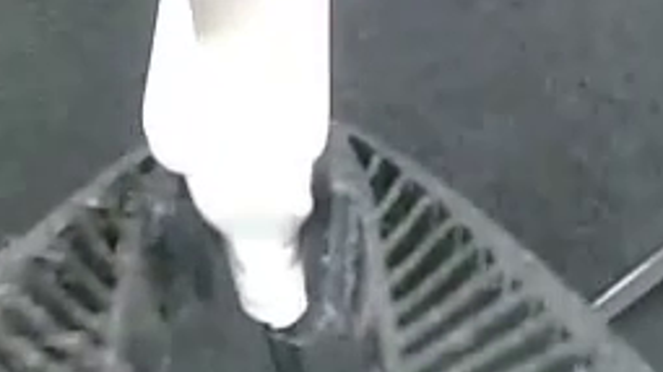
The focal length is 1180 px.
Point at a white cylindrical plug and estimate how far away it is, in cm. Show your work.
Position in the image: (232, 61)
Edges: (146, 83), (328, 83)
Size in pixels = 328 - 146 = 182 px
True size: about 1.9 cm
Depth = focal length * true size / size in pixels = 1180 * 1.9 / 182 = 12.3 cm
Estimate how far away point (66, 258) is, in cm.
10.5
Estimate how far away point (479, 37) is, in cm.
22.9
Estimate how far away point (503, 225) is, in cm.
22.5
